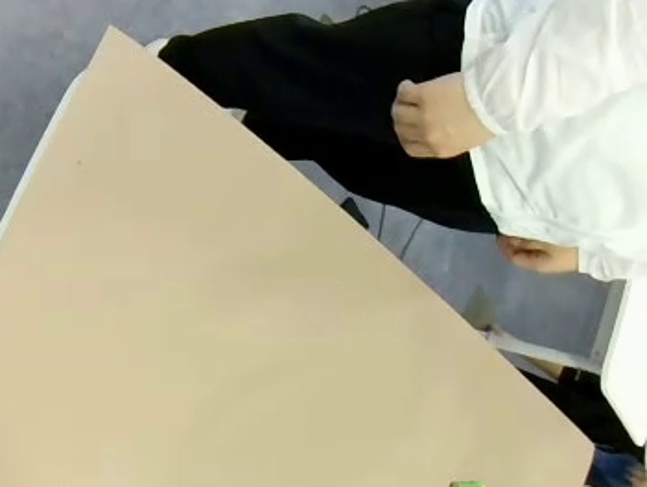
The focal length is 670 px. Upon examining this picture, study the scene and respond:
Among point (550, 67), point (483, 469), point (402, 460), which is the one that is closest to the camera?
point (550, 67)

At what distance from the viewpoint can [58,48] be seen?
119.9cm

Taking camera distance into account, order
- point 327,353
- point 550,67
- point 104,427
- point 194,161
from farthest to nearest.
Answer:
1. point 327,353
2. point 550,67
3. point 194,161
4. point 104,427

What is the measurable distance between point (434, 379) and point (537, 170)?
245mm

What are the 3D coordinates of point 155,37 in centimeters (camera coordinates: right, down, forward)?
(-34.9, -44.8, 136.8)

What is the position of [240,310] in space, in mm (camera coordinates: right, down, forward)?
(-61, 50, 492)

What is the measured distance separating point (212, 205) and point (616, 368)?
42.26 inches

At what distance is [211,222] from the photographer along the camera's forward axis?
0.47 meters

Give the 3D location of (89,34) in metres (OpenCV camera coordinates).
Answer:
(-0.458, -0.431, 1.250)

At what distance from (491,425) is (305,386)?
375 mm

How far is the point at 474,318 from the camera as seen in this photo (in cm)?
234.8

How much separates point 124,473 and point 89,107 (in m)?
0.24

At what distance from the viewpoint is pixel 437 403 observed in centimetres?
71.8

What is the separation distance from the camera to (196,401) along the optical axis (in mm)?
468

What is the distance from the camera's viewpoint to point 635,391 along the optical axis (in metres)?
1.39

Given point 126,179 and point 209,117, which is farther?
point 209,117

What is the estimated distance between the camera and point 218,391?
18.96 inches

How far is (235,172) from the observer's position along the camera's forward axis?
0.48 meters

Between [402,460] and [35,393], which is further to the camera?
[402,460]

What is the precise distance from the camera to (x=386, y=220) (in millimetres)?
1913

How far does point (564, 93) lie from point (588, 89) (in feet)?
0.07

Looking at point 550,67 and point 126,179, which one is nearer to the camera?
point 126,179

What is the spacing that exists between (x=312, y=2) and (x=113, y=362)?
1496 millimetres
